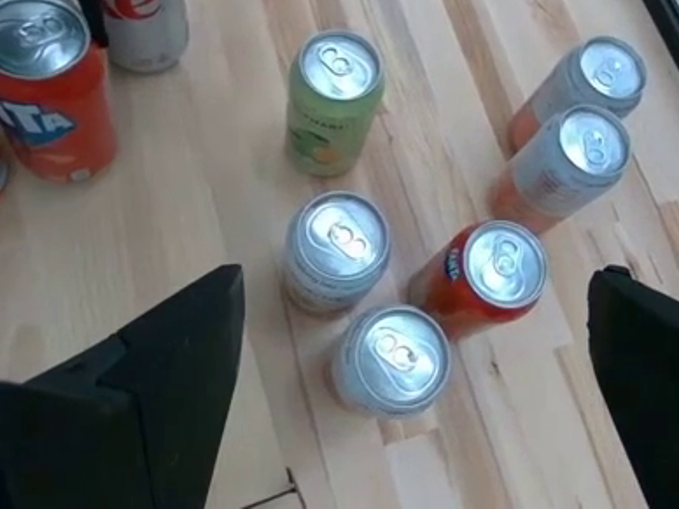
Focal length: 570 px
If a sheet slid horizontally across the camera's lens and covered the red can located at <478, 284> before the green can located at <335, 97>, which side did it come in from, right or left?
A. right B. left
A

If you pan a magnifier upward starting at the photo's bottom edge, which of the red can located at <478, 284> or the silver-topped can located at <389, 366> does it pass over first?
A. the silver-topped can B. the red can
A

If the red can located at <478, 284> rolls and bumps the green can located at <335, 97>, does the green can located at <335, 97> get pushed right or left as the camera sees it?
A. right B. left
B

